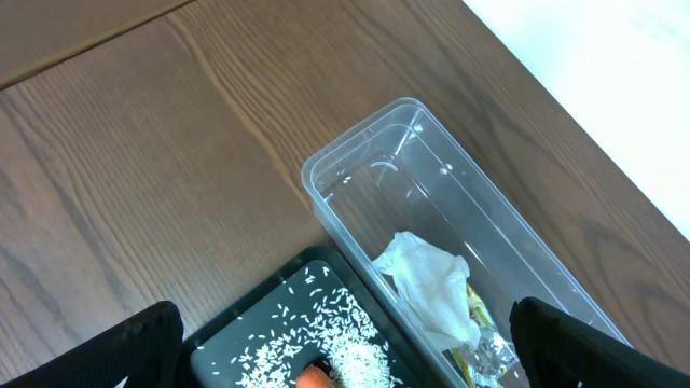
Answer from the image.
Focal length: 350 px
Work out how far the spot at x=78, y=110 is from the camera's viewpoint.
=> 37.4 cm
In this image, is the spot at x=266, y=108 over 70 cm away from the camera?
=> no
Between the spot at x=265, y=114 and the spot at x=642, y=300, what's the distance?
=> 48.8 cm
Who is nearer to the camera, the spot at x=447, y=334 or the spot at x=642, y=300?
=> the spot at x=447, y=334
